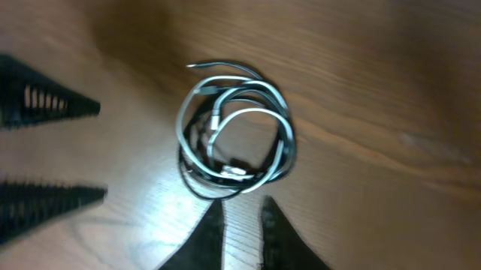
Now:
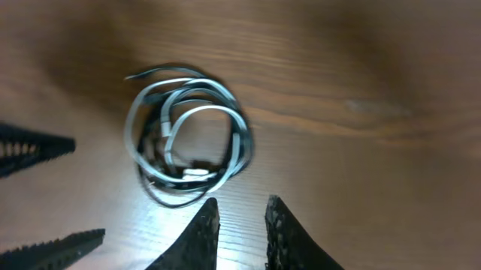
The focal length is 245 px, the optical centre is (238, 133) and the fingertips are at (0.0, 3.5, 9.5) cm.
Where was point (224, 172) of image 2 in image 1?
[261, 176]
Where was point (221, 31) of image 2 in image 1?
[288, 38]
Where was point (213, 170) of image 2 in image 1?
[251, 172]
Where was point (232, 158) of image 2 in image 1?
[272, 165]
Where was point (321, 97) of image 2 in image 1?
[375, 125]
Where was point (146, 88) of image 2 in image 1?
[204, 79]
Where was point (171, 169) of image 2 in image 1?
[210, 161]
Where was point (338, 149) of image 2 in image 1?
[382, 180]
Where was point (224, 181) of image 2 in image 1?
[259, 185]
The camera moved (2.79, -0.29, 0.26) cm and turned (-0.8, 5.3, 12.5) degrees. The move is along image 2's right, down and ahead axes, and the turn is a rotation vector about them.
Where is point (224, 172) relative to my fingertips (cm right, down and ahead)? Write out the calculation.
Match in image 1: (261, 176)
Lens distortion: small
Without the rotation = (261, 176) rotated by (0.8, -5.3, -12.5) degrees = (247, 169)
Parallax in x = 247 - 224 = 23 px
Pixels from centre = 247 - 238 = 9 px
Depth = (focal length * move right - pixels from centre * move ahead) / parallax = (245 * 2.79 - 9 * 0.26) / 23 = (683.55 - 2.34) / 23 = 681.21 / 23 = 29.6 cm
Right of the camera = (x - centre x) * depth / focal length = (224 - 238) * 29.6 / 245 = -1.7 cm
Down from the camera = (y - centre y) * depth / focal length = (172 - 133) * 29.6 / 245 = 4.7 cm
Offset = (right, down, depth) - fingertips = (-1.7, 4.7, 29.6) - (0.0, 3.5, 9.5) = (-1.7, 1.2, 20.1) cm
Is that point where the fingertips would close? no
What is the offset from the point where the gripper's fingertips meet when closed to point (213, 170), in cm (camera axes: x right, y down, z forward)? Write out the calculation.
Match in image 1: (251, 172)
Lens distortion: small
Without the rotation = (251, 172) rotated by (0.8, -5.3, -12.5) degrees = (236, 167)
Parallax in x = 236 - 213 = 23 px
Pixels from centre = 236 - 238 = -2 px
Depth = (focal length * move right - pixels from centre * move ahead) / parallax = (245 * 2.79 - (-2) * 0.26) / 23 = (683.55 - (-0.52)) / 23 = 684.07 / 23 = 29.7 cm
Right of the camera = (x - centre x) * depth / focal length = (213 - 238) * 29.7 / 245 = -3.0 cm
Down from the camera = (y - centre y) * depth / focal length = (170 - 133) * 29.7 / 245 = 4.5 cm
Offset = (right, down, depth) - fingertips = (-3.0, 4.5, 29.7) - (0.0, 3.5, 9.5) = (-3.0, 1.0, 20.2) cm
Is that point where the fingertips would close? no
